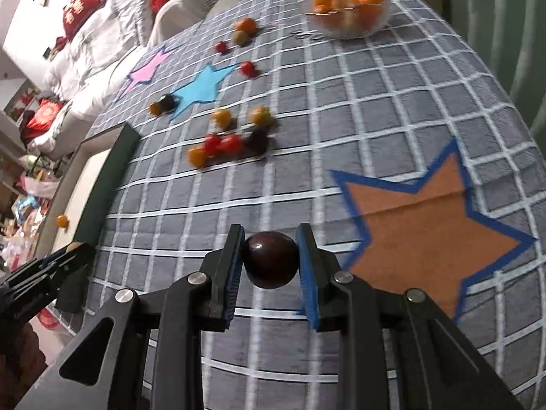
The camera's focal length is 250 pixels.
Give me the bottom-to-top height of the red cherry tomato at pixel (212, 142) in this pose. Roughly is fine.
2 cm.

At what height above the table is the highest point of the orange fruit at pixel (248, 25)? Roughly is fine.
3 cm.

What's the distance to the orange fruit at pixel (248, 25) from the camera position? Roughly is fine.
36 cm.

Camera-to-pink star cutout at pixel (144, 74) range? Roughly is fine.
54 cm.

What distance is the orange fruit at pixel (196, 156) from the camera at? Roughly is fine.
23 cm.

